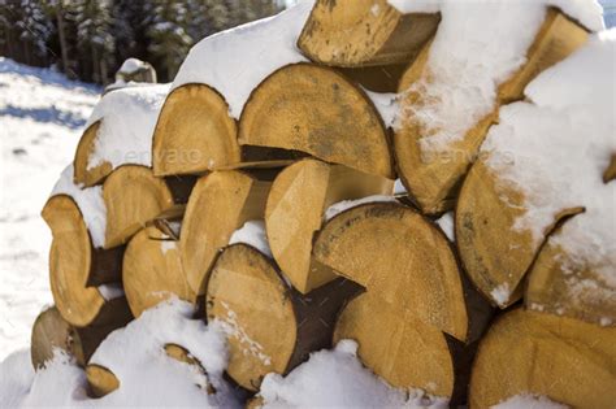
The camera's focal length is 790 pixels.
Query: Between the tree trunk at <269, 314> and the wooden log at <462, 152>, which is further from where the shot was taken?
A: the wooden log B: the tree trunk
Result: B: the tree trunk
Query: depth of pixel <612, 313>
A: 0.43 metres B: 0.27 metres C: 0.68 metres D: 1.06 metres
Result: D: 1.06 metres
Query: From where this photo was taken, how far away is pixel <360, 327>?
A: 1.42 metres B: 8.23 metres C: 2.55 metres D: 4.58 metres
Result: A: 1.42 metres
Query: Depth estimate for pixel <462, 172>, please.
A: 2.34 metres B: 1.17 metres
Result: B: 1.17 metres
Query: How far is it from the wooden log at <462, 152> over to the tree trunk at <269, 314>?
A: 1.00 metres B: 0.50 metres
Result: B: 0.50 metres
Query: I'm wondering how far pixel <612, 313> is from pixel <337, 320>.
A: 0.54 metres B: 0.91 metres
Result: A: 0.54 metres
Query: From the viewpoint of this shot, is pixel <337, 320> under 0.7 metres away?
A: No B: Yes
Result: A: No
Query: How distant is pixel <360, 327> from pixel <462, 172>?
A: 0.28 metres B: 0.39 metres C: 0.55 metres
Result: B: 0.39 metres
